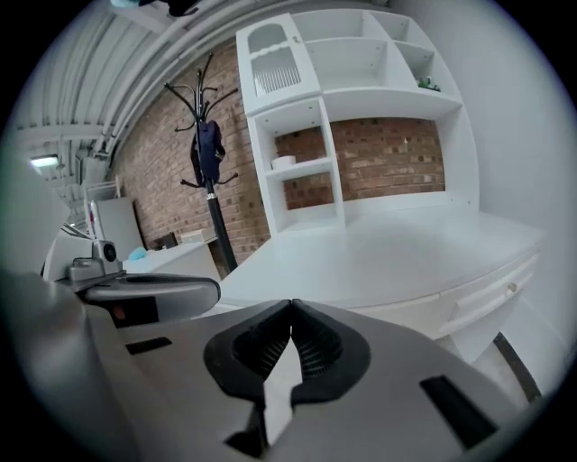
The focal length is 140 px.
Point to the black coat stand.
(217, 221)
